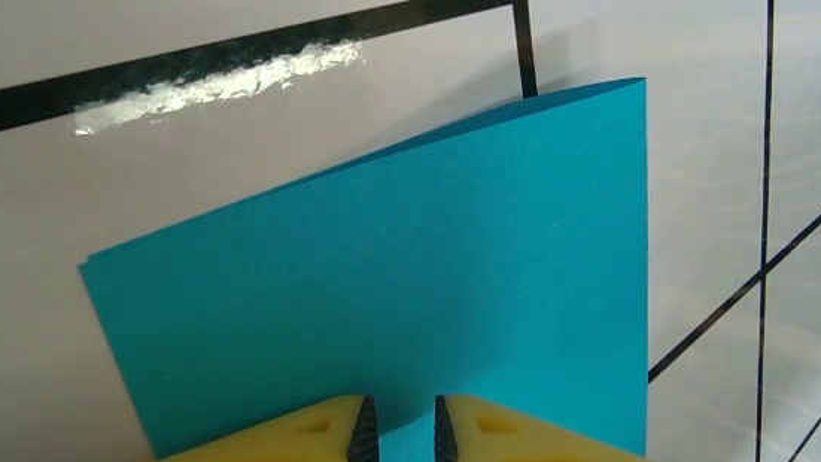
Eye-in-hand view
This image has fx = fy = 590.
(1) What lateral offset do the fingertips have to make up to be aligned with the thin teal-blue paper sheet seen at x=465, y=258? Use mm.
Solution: 10 to the right
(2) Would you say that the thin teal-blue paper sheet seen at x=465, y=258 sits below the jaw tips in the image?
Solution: no
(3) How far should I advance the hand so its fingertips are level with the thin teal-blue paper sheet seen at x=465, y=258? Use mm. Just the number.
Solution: 13
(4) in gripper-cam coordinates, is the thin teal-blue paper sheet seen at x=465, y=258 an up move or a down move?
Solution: up
